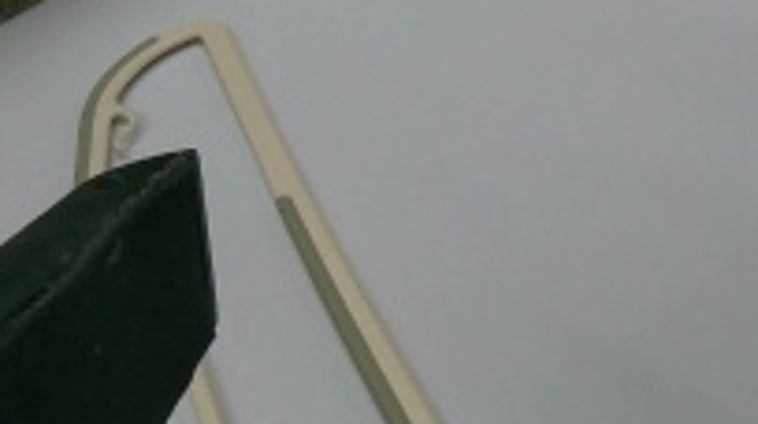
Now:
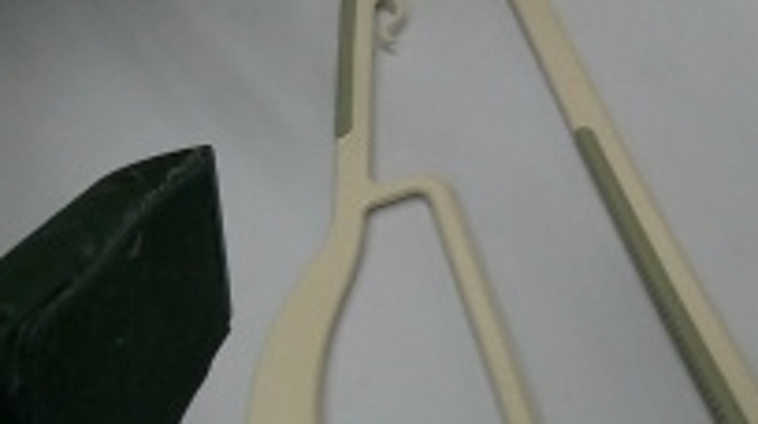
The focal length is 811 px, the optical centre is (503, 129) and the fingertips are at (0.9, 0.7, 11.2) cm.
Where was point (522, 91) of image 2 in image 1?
[236, 175]
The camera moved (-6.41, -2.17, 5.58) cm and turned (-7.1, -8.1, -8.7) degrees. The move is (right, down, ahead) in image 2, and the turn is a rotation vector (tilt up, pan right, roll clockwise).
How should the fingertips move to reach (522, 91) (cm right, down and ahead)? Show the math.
In image 1: (236, 175)
Lens distortion: small
With the camera's turn undone = (236, 175) rotated by (7.1, 8.1, 8.7) degrees = (361, 44)
Parallax in x = 361 - 522 = -161 px
Pixels from centre = 361 - 503 = -142 px
Depth = (focal length × move right - pixels from centre × move ahead) / parallax = (811 × (-6.41) - (-142) × 5.58) / (-161) = (-5198.51 - (-792.36)) / (-161) = -4406.15 / (-161) = 27.4 cm
Right of the camera = (x - centre x) × depth / focal length = (522 - 503) × 27.4 / 811 = 0.6 cm
Down from the camera = (y - centre y) × depth / focal length = (91 - 129) × 27.4 / 811 = -1.3 cm
Offset = (right, down, depth) - fingertips = (0.6, -1.3, 27.4) - (0.9, 0.7, 11.2) = (-0.3, -2.0, 16.2) cm
Would the fingertips close on that exact spot? no
